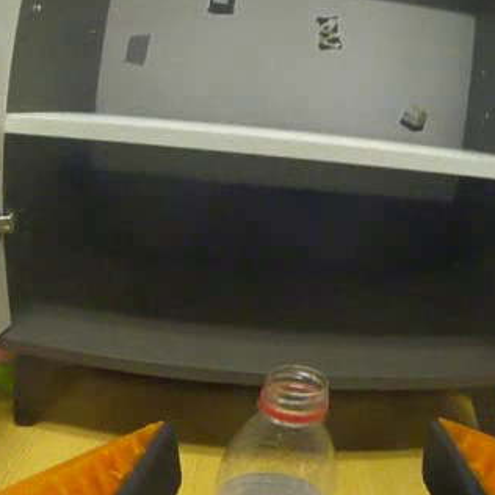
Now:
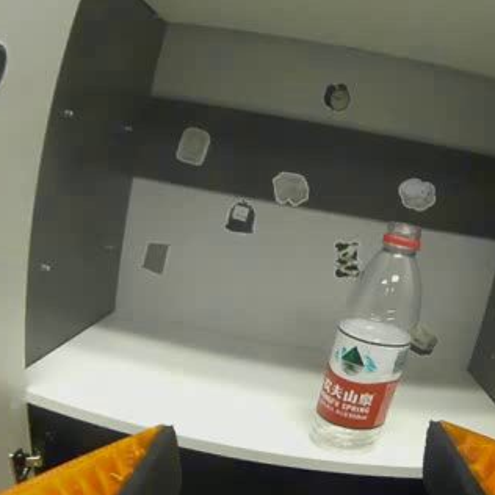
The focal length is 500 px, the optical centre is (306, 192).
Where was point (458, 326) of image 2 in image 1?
[445, 100]
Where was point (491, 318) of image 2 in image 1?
[476, 91]
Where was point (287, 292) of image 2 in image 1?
[271, 73]
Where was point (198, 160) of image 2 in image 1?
out of view
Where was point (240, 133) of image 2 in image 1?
out of view
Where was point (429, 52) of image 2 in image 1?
out of view
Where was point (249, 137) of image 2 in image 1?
out of view
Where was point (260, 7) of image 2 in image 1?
out of view
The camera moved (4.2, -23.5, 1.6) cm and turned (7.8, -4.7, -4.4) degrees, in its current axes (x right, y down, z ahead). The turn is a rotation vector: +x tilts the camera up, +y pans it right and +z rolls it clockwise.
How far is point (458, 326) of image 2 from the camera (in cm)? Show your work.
In image 1: (445, 100)
Lens distortion: too large to triangulate
Depth by eye ≈ 63.0 cm
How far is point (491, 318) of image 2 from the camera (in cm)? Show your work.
In image 1: (476, 91)
Lens distortion: too large to triangulate
Depth by eye ≈ 60.2 cm
